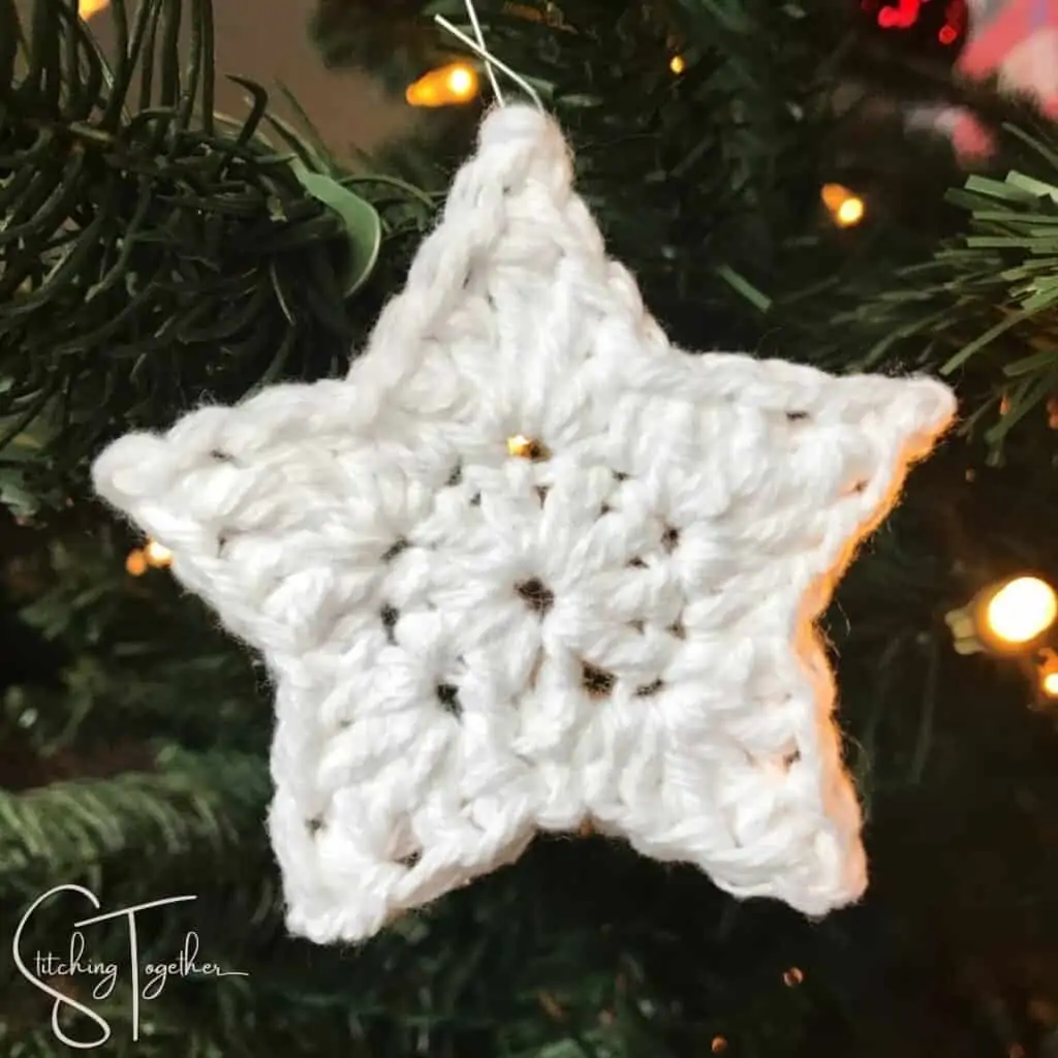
### Determine whether the white yarn or the glowing warm light at <444, 86> is closer to the camera. Answer in a sentence.
The nearer one is the white yarn.

### Determine whether pixel <932, 519> or pixel <745, 585> is closer to the camera. Answer in a sentence.
The nearer one is pixel <745, 585>.

### Looking at this photo, what's the depth of pixel <431, 400>? Answer in a sentence.
The camera is 23.6 centimeters from pixel <431, 400>.

### need distance the white yarn at <589, 550> to the glowing warm light at <444, 86>
Tell me briefly.
Close to 9.6 centimeters.

### What's the spatial distance between pixel <932, 519> and pixel <745, 585>? Answer in a sentence.
I'd say 5.6 centimeters.

### Estimate how far from the lens pixel <626, 19> is. Tell me briefly.
Close to 25.7 centimeters.

